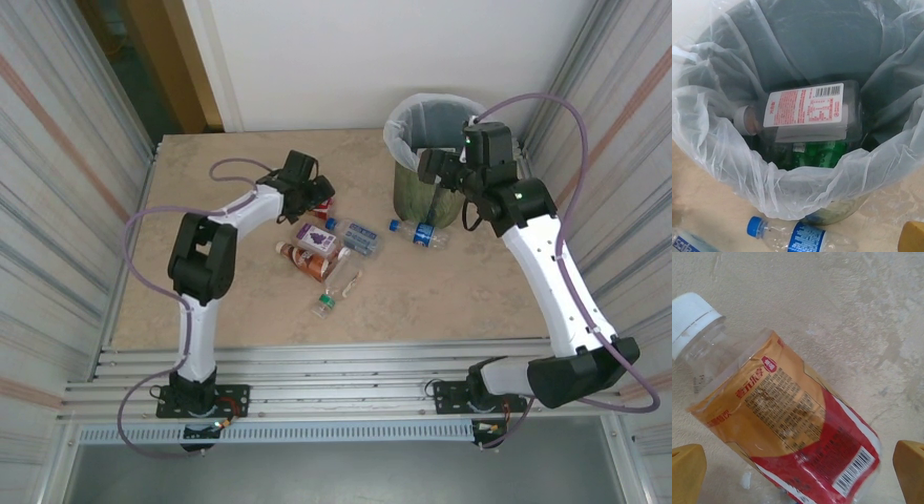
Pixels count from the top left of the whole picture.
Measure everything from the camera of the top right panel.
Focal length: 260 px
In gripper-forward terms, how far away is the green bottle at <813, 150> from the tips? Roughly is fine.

21 centimetres.

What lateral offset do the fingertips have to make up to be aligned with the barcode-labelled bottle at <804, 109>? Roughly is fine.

Right by 4 centimetres.

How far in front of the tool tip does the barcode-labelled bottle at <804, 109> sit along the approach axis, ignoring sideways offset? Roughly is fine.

21 centimetres.

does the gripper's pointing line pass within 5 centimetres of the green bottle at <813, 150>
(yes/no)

No.

